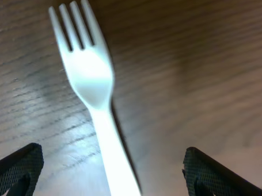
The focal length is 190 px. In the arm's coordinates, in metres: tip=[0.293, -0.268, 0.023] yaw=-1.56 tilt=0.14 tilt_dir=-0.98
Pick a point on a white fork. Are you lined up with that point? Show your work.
White fork: pixel (91, 75)
Spot straight below the gripper: (106, 128)
Gap right in the picture ≈ -0.009 m
Gap up in the picture ≈ 0.036 m
Picture right, in the arm's axes = (cos(yaw), sin(yaw)) = (cos(-1.56), sin(-1.56)) = (0.011, -1.000)
Picture up, in the arm's axes = (-sin(yaw), cos(yaw)) = (1.000, 0.011)
Move = gap right · picture right + gap up · picture up = -0.009 · (0.011, -1.000) + 0.036 · (1.000, 0.011) = (0.036, 0.009) m
Target = tip + move = (0.293, -0.268) + (0.036, 0.009) = (0.329, -0.259) m
Length of the move = √(0.036² + 0.009²) = 0.037 m
Lined up (within 0.02 m)? 0.037 ≥ 0.02, so no
